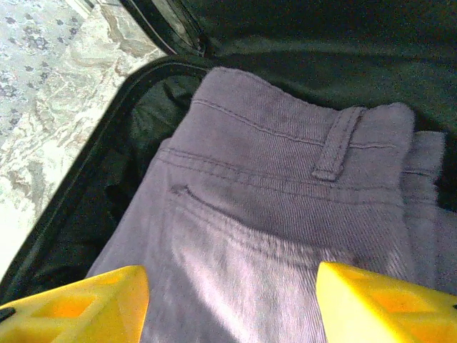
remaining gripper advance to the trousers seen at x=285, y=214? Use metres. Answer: Around 0.060 m.
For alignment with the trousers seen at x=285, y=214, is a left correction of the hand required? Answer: No.
